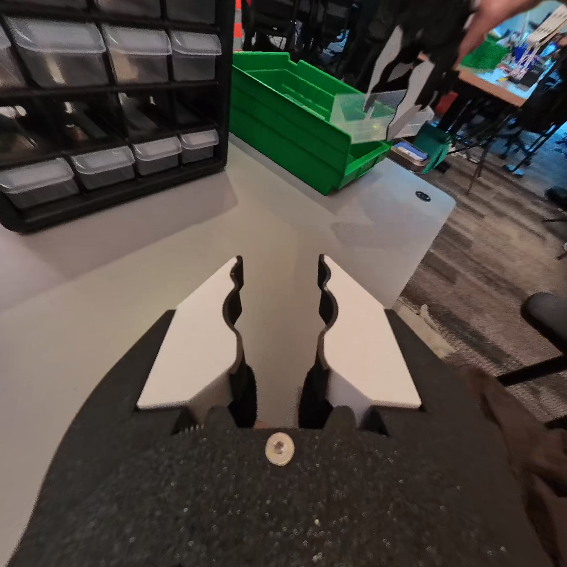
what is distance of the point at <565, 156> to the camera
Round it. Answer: 150 in
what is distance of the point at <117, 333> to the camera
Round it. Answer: 8 in
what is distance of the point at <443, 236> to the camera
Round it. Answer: 64 in
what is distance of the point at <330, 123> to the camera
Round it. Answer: 14 in
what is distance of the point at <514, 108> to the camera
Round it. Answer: 49 in
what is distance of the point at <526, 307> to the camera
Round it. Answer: 12 in
